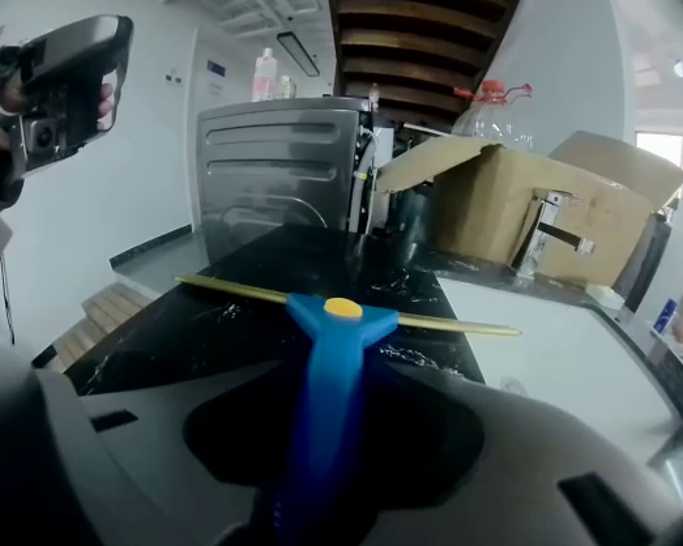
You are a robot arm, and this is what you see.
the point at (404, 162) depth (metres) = 0.495
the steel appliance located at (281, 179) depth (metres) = 0.480
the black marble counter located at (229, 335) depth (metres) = 0.131
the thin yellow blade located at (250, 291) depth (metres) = 0.169
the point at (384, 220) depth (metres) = 1.173
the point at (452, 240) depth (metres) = 0.502
